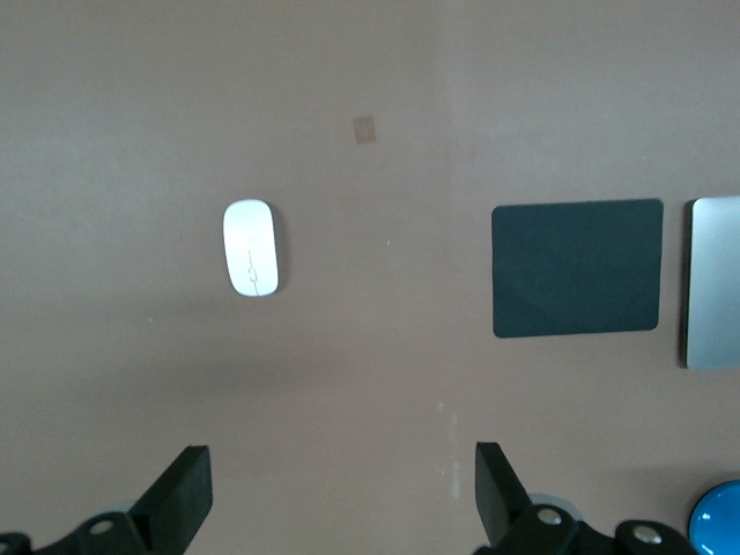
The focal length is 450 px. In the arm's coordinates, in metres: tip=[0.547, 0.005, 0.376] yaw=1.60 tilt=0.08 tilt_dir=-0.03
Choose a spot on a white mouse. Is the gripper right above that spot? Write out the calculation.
White mouse: pixel (248, 219)
Spot straight below the gripper: (366, 281)
Gap right in the picture: about -0.135 m
Gap up in the picture: about 0.078 m
Picture right, in the arm's axes = (cos(yaw), sin(yaw)) = (cos(1.60), sin(1.60)) = (-0.029, 1.000)
Picture up, in the arm's axes = (-sin(yaw), cos(yaw)) = (-1.000, -0.029)
Move = gap right * picture right + gap up * picture up = -0.135 * (-0.029, 1.000) + 0.078 * (-1.000, -0.029) = (-0.074, -0.137) m
Goal = tip + move = (0.547, 0.005) + (-0.074, -0.137) = (0.473, -0.132) m
Distance to move = sqrt((-0.074)^2 + (-0.137)^2) = 0.156 m
Lined up (within 0.02 m)? 0.156 >= 0.02, so no
